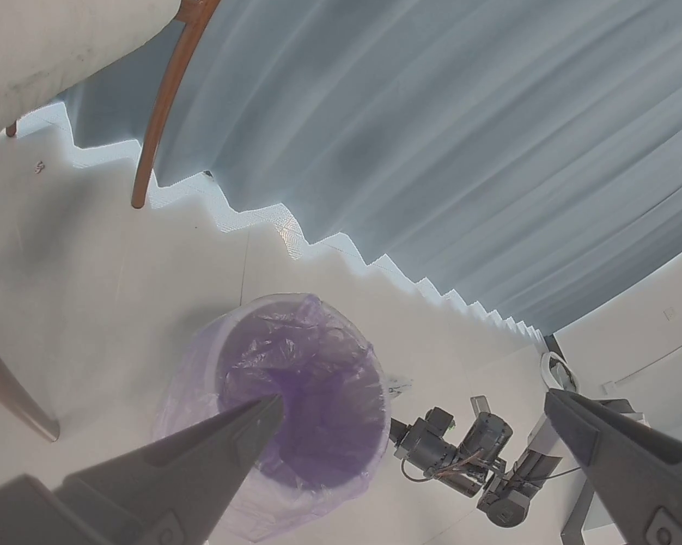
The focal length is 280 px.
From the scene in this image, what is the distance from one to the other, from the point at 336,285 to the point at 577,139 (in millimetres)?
783

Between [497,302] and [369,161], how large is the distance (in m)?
1.01

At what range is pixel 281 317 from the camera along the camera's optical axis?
35.7cm

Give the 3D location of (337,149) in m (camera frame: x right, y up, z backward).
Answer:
(-0.016, 0.282, -0.623)

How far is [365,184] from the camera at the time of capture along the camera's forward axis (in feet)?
2.12

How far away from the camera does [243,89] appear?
0.48m

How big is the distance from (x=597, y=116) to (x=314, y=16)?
71.3 centimetres

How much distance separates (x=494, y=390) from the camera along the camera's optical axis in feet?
3.19

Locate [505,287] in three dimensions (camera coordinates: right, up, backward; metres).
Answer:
(0.727, -0.075, -1.118)

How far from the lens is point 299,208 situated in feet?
2.45

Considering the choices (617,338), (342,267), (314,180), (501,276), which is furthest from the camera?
(617,338)

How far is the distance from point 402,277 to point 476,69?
0.72 metres

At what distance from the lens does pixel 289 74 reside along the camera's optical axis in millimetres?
464

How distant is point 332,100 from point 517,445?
1.26m

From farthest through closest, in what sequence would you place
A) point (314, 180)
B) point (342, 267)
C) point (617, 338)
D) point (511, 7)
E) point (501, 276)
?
point (617, 338), point (501, 276), point (342, 267), point (314, 180), point (511, 7)

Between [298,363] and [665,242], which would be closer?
[298,363]

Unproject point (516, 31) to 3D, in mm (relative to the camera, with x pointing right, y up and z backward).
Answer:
(308, 467, -358)

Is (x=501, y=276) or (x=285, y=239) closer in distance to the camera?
(x=285, y=239)

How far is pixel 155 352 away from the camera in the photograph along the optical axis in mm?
426

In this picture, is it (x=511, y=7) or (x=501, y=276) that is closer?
(x=511, y=7)

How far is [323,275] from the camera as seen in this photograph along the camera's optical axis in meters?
0.78

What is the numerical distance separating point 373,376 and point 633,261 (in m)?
1.74

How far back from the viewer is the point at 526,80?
465 mm
